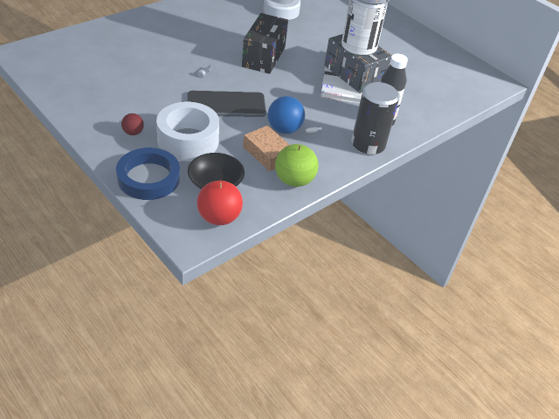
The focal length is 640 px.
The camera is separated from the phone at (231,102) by 1.26 meters.
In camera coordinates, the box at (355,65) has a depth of 1.30 meters.
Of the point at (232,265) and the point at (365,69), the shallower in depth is the point at (365,69).
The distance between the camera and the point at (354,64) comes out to 1.30 meters.
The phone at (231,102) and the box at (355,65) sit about 0.26 meters from each other.
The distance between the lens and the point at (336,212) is 2.09 meters.
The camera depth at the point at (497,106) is 1.37 meters.
